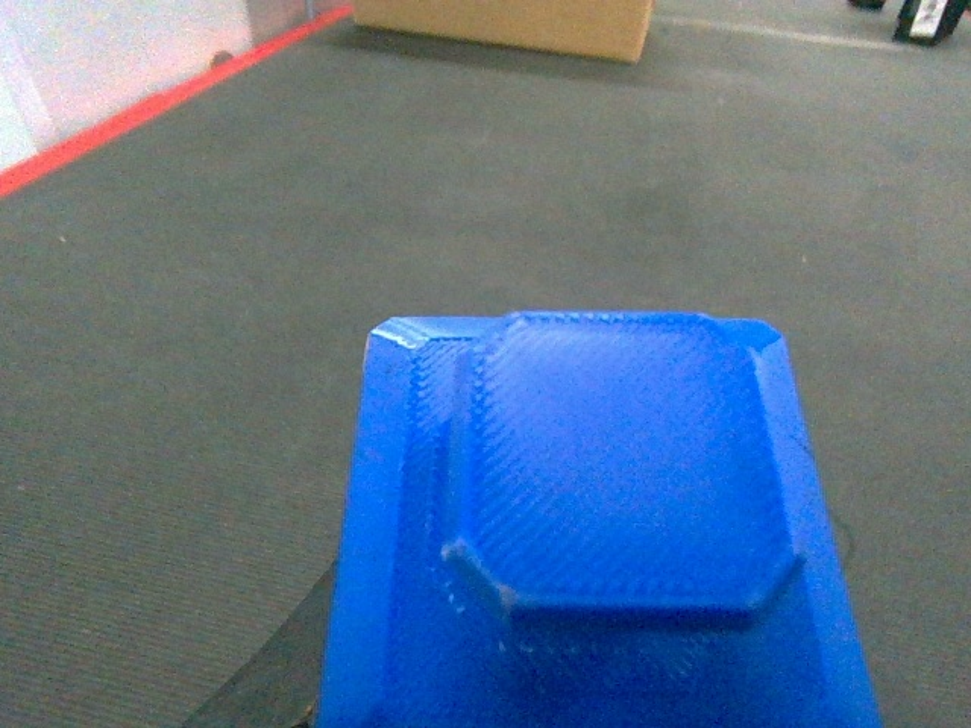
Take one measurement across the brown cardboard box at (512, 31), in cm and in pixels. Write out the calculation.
Physical size ≈ 37.4 cm
Edges: (402, 31), (645, 31)
Size in the image = 645 - 402 = 243 px
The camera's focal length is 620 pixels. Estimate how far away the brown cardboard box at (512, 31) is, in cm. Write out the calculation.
Distance = focal length * physical size / size in the image = 620 * 37.4 / 243 = 95.4 cm
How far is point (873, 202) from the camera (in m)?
0.605
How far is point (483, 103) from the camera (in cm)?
74.7
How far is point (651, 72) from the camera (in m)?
0.899
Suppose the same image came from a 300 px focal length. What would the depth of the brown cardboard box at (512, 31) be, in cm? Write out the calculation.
Distance = focal length * physical size / size in the image = 300 * 37.4 / 243 = 46.2 cm
